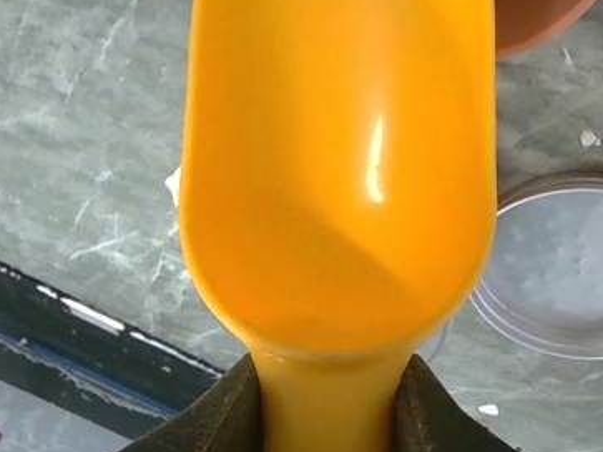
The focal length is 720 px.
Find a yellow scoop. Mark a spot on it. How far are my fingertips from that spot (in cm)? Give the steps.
Where the fingertips would meet: pixel (337, 361), depth ≈ 14.9 cm
Yellow scoop: pixel (339, 98), depth ≈ 12.4 cm
Ahead = object depth - fingertip depth = 12.4 - 14.9 = -2.5 cm
Right of the fingertips ≈ 0.1 cm
Down from the fingertips ≈ -4.8 cm
Distance = sqrt(ahead^2 + right^2 + down^2) = sqrt((-2.5)^2 + 0.1^2 + (-4.8)^2) = 5.4 cm
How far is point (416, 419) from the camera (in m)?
0.10
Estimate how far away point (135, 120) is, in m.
0.27
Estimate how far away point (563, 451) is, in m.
0.36
